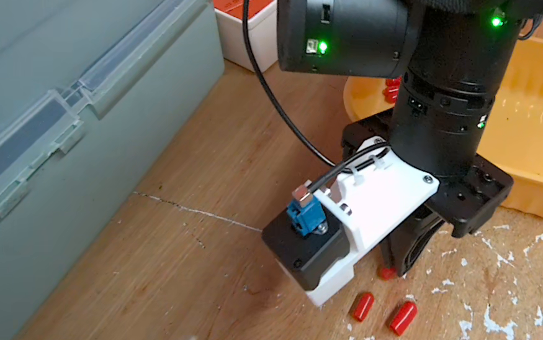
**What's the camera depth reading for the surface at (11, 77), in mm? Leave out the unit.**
308

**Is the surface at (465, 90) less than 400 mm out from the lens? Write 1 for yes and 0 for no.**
1

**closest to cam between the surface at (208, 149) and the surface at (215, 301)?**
surface at (215, 301)

